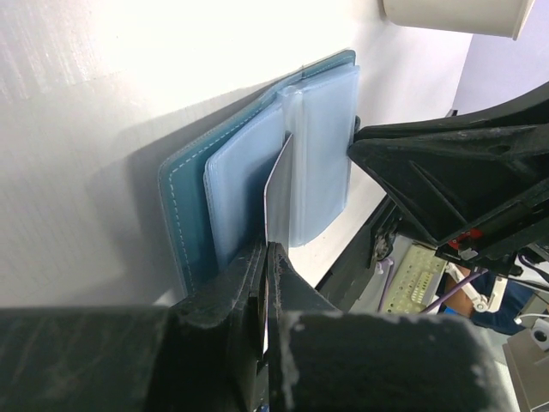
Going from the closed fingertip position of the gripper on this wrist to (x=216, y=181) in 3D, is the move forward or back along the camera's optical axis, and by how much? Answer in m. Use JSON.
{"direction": "back", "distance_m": 0.039}

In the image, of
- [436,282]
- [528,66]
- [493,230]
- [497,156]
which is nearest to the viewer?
[497,156]

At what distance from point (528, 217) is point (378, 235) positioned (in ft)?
0.805

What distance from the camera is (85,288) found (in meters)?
0.106

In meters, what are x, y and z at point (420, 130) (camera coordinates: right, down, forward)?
(0.086, -0.047, 0.202)

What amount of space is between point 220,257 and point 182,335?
89 mm

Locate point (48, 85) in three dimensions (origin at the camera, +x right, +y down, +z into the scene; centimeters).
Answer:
(-5.5, -2.9, 7.9)

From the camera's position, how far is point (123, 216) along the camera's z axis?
10.9 cm

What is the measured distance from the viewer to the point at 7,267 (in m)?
0.085

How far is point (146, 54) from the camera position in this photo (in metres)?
0.096

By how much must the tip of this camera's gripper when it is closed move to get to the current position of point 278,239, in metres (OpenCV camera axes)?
(0.005, -0.002, 0.016)

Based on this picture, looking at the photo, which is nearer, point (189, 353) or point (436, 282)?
point (189, 353)

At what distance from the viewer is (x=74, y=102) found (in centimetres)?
8.5

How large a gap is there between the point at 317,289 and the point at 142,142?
24.9 cm

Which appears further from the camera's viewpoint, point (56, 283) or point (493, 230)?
point (493, 230)

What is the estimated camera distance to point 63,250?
9.6 centimetres

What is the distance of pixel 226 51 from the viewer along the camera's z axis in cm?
12.1

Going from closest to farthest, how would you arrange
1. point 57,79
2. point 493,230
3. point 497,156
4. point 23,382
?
point 23,382, point 57,79, point 497,156, point 493,230

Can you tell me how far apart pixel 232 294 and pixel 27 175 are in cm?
5.9

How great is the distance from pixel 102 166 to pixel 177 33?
47mm

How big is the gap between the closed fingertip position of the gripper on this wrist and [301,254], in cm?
10.5

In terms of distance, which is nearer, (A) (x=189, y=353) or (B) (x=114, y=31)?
(A) (x=189, y=353)

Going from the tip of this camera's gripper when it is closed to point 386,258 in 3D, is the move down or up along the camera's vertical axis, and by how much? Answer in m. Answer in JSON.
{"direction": "down", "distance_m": 0.063}

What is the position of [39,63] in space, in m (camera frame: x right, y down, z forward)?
(-0.055, -0.033, 0.076)

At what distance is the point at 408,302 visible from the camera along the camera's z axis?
67.7cm

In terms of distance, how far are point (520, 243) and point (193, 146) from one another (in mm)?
178

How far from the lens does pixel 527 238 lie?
0.577 ft
